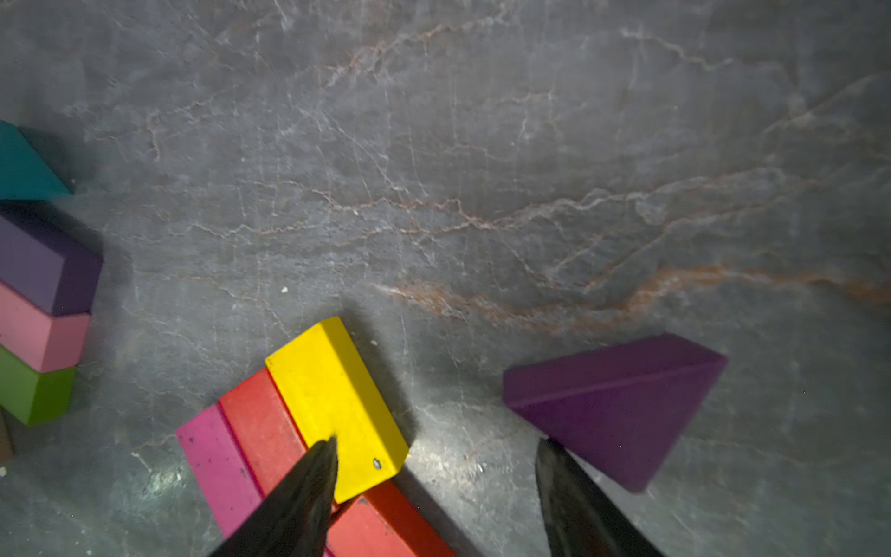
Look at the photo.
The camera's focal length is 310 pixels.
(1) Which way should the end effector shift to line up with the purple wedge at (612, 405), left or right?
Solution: Right.
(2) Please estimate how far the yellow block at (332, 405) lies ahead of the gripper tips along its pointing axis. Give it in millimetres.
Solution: About 24 millimetres.
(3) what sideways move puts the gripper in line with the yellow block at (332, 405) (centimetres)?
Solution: Left by 4.1 centimetres.
